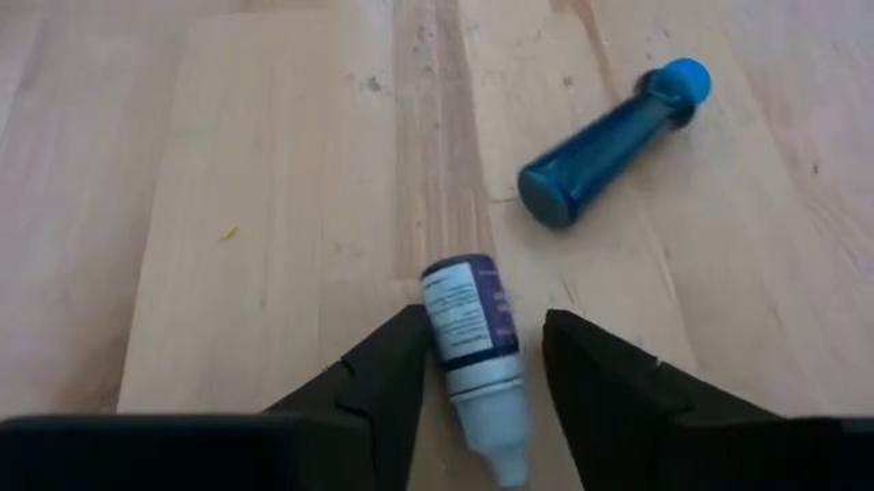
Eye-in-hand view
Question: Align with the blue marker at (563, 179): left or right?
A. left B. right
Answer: B.

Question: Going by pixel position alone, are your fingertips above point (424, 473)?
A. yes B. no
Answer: A.

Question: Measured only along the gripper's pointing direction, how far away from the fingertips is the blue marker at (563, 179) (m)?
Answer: 0.009 m

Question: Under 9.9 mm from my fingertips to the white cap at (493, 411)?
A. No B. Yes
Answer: A.

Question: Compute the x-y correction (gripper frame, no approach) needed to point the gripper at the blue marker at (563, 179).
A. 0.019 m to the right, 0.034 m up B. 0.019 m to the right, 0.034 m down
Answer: A.

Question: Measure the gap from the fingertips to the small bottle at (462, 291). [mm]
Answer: 18 mm

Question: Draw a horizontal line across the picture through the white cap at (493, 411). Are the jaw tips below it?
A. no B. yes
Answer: A.

